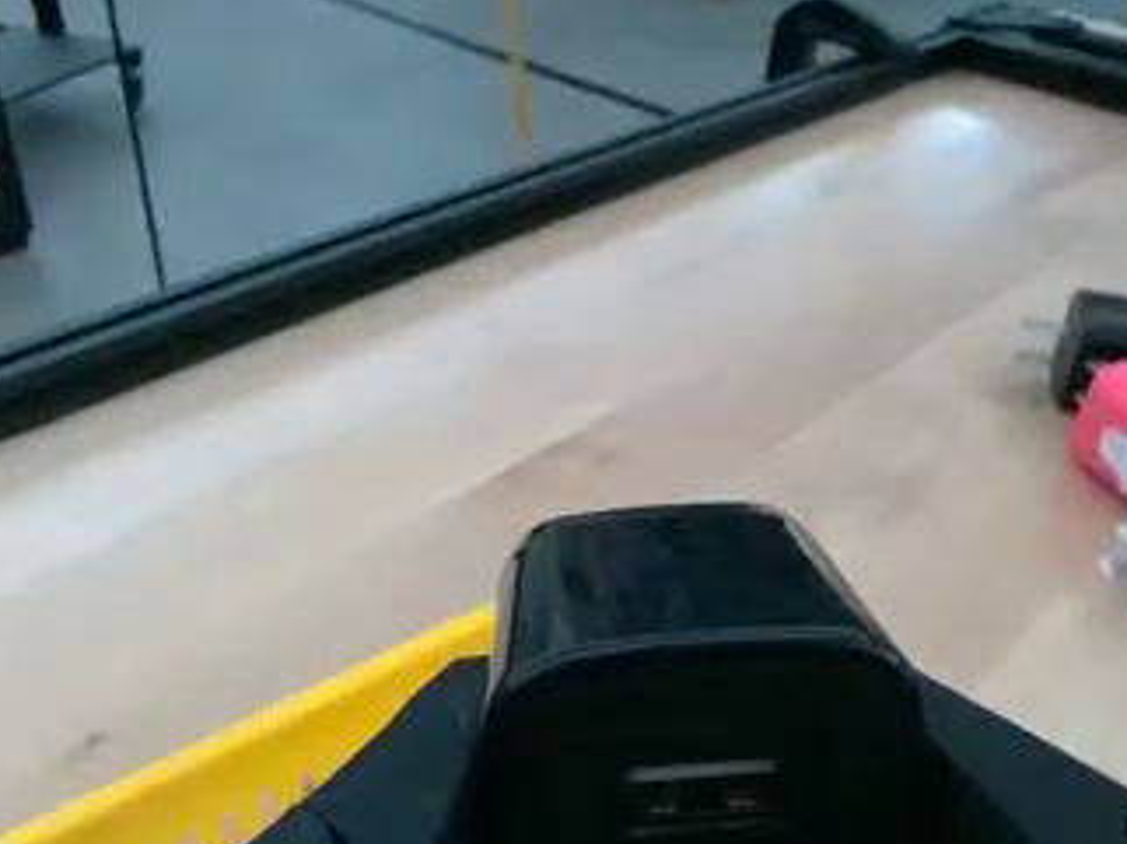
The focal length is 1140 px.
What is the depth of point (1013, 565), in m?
0.307
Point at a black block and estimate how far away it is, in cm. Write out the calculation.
Location: (705, 751)
Endpoints: (477, 768), (932, 768)
Apparent size = 932 - 477 = 455 px
Physical size ~ 3.3 cm
Depth = focal length * physical size / apparent size = 1140 * 3.3 / 455 = 8.3 cm
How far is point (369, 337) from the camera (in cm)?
39.4
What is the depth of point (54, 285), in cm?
211.1
